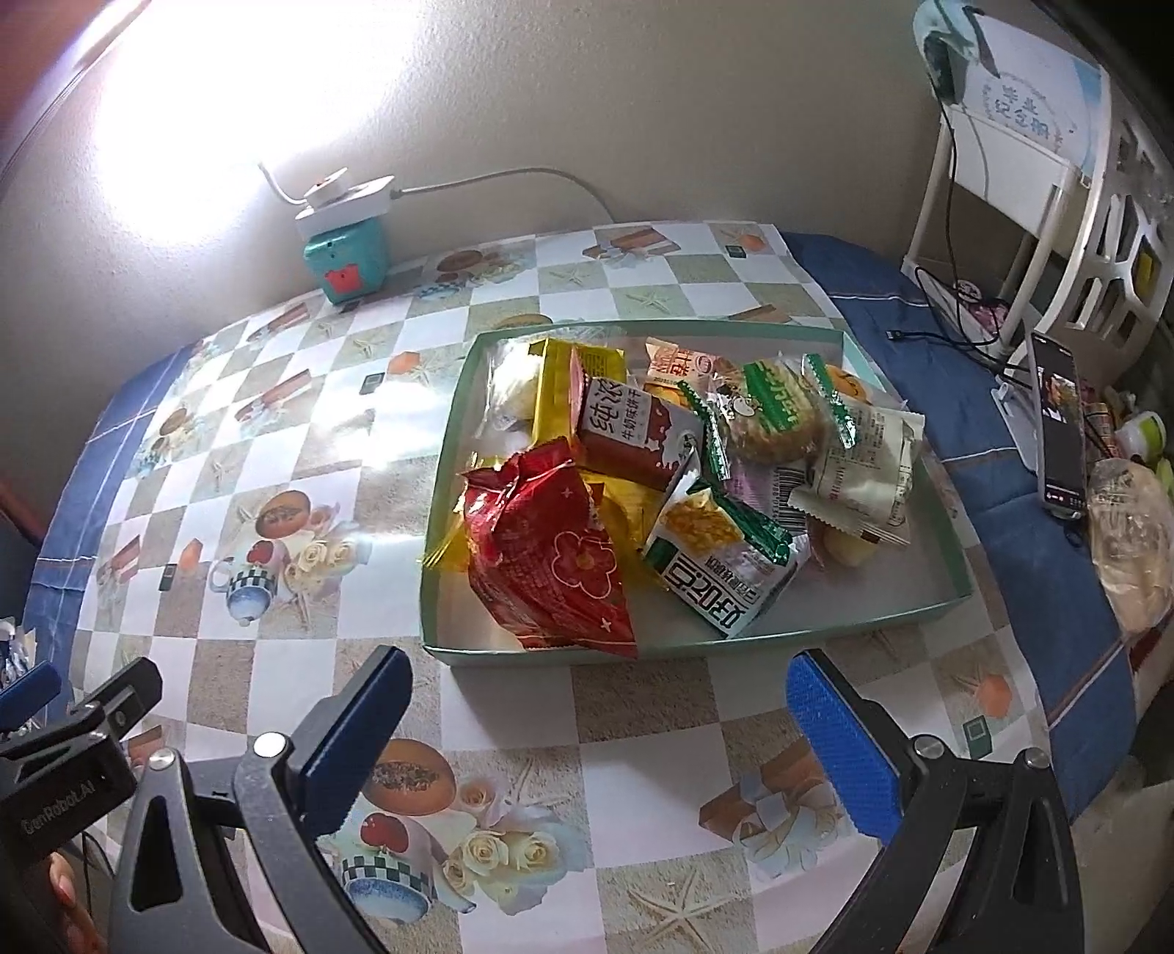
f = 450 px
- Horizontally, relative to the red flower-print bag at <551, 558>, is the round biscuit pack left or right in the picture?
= right
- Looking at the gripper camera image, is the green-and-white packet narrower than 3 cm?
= nope
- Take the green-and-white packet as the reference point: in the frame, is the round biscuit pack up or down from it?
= up
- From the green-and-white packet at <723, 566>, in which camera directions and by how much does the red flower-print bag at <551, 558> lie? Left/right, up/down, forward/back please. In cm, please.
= left by 7, then up by 1, then back by 2
